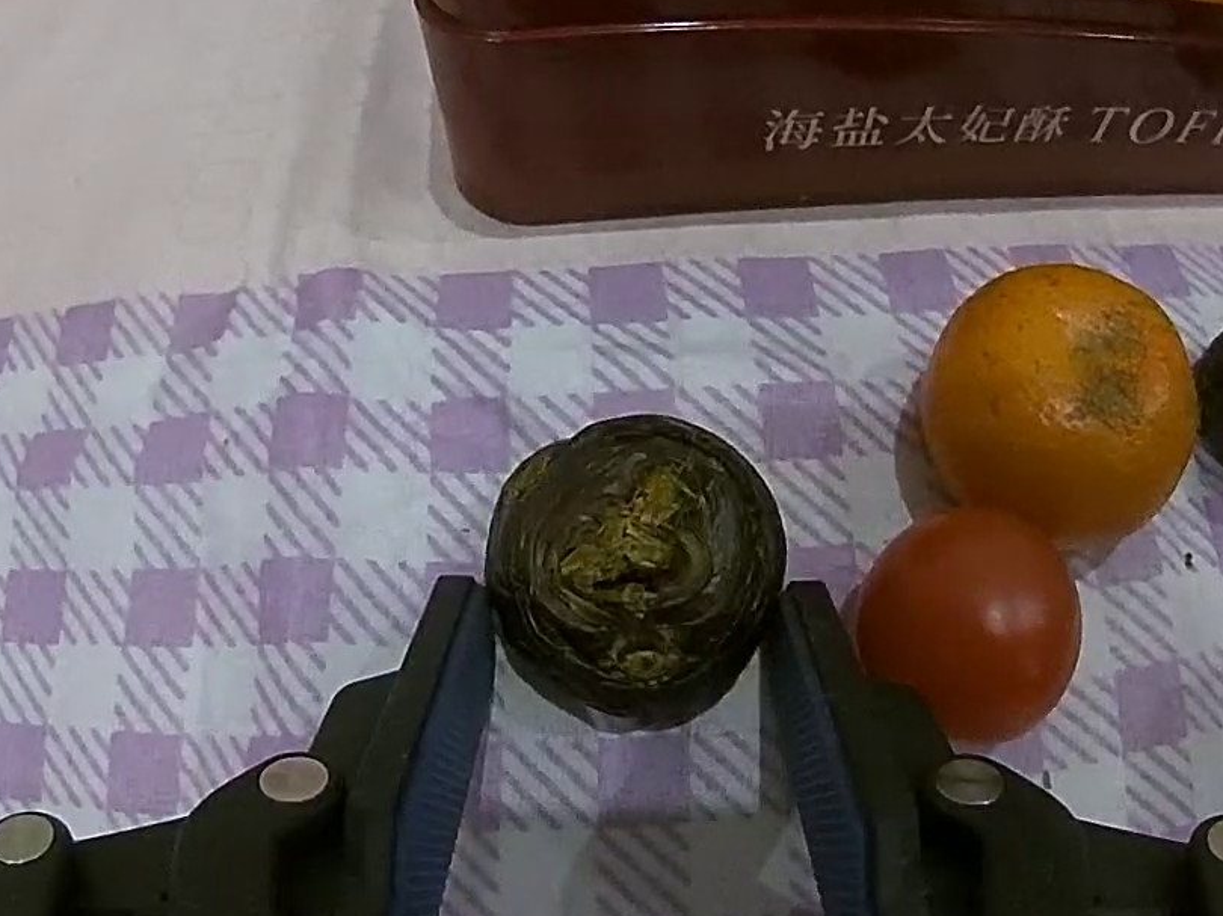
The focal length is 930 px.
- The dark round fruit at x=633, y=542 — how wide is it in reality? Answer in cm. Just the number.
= 3.7
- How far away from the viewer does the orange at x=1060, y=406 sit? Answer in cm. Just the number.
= 10.9
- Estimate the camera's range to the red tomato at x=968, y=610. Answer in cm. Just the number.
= 10.0
